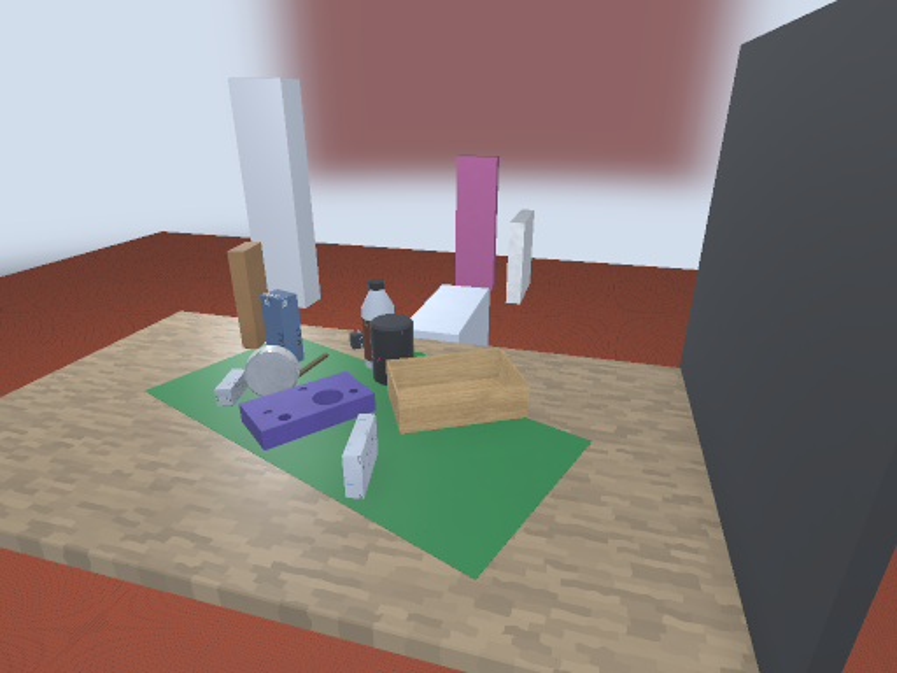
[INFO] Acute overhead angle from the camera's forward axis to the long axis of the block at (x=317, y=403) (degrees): 53
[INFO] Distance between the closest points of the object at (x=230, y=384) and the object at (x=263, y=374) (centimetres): 1.3
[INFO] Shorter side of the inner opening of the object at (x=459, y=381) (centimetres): 12.9
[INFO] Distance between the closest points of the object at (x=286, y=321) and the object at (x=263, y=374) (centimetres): 8.2
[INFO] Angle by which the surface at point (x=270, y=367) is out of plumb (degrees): 0
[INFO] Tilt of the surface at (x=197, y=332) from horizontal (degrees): 0
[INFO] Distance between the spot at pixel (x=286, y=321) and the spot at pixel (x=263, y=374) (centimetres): 13.3
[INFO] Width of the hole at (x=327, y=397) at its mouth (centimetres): 4.8
